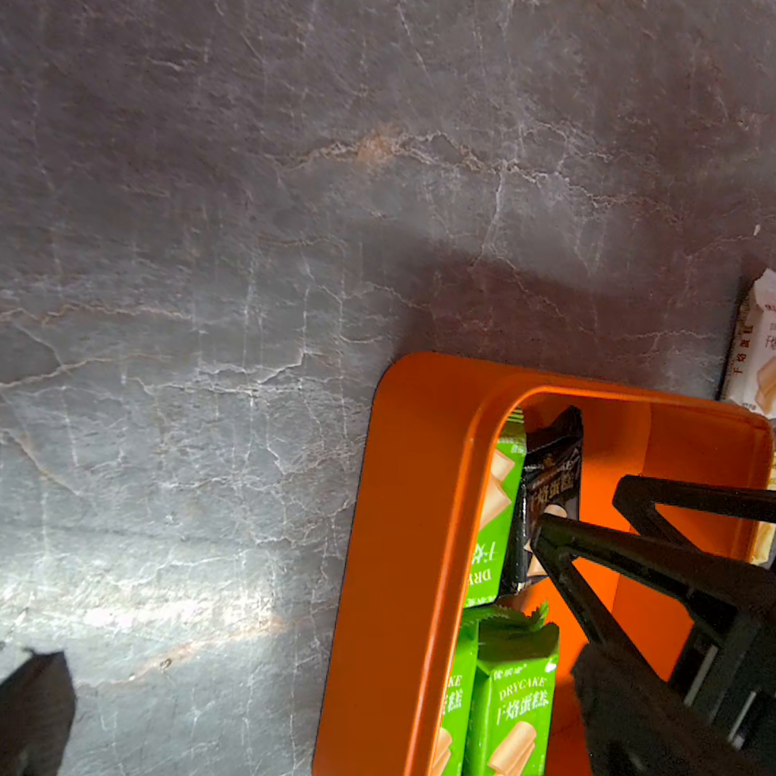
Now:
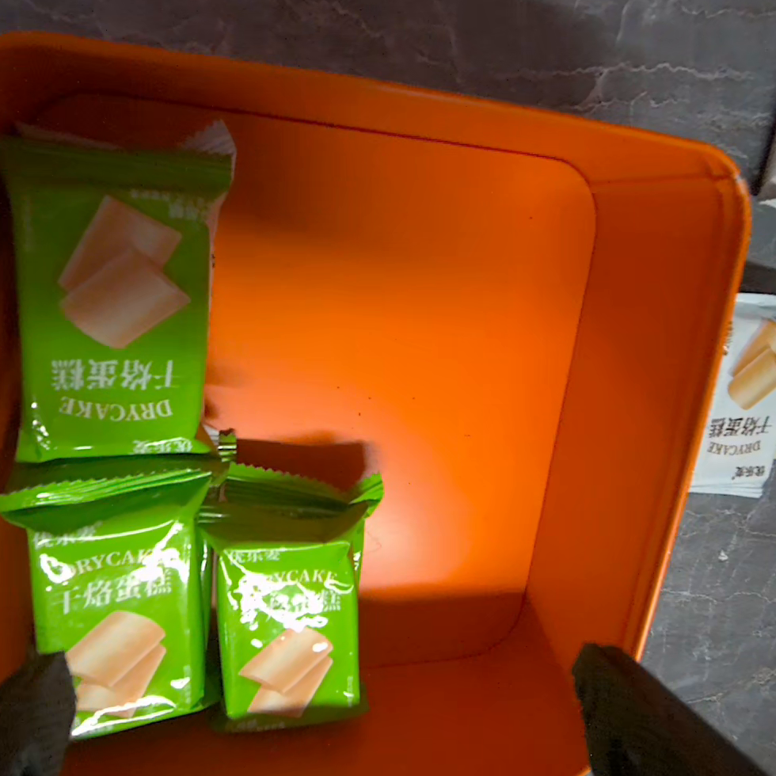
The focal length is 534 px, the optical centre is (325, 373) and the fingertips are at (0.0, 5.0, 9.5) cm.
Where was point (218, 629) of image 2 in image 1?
[478, 734]
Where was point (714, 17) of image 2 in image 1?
[704, 305]
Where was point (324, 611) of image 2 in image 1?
[534, 708]
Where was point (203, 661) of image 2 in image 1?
[463, 761]
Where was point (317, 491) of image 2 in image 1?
[517, 618]
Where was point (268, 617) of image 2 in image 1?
[509, 718]
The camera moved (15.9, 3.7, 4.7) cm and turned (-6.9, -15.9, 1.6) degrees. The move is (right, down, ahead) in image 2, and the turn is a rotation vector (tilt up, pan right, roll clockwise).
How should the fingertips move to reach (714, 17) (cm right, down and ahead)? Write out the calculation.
Match in image 1: (704, 305)
Lens distortion: small
With the camera's turn undone = (704, 305) rotated by (6.9, 15.9, -1.6) degrees = (1005, 189)
Disparity in x = 1005 - 714 = 291 px
Pixels from centre = 1005 - 325 = 680 px
Depth = (focal length * move right - pixels from centre * move ahead) / disparity = (534 * 15.9 - 680 * 4.7) / 291 = (8490.6 - 3196) / 291 = 5294.6 / 291 = 18.2 cm
Right of the camera: about 13.3 cm
Down from the camera: about -11.4 cm
From the fingertips = (right, down, depth) - fingertips = (13.3, -11.4, 18.2) - (0.0, 5.0, 9.5) = (13.3, -16.4, 8.7) cm
Between the fingers? no
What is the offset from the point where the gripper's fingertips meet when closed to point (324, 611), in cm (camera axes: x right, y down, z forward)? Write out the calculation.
Match in image 1: (534, 708)
Lens distortion: small
With the camera's turn undone = (534, 708) rotated by (6.9, 15.9, -1.6) degrees = (718, 661)
Disparity in x = 718 - 324 = 394 px
Pixels from centre = 718 - 325 = 393 px
Depth = (focal length * move right - pixels from centre * move ahead) / disparity = (534 * 15.9 - 393 * 4.7) / 394 = (8490.6 - 1847.1) / 394 = 6643.5 / 394 = 16.9 cm
Right of the camera: about -0.1 cm
Down from the camera: about 7.0 cm
From the fingertips = (right, down, depth) - fingertips = (-0.1, 7.0, 16.9) - (0.0, 5.0, 9.5) = (-0.1, 2.0, 7.4) cm
Between the fingers? no
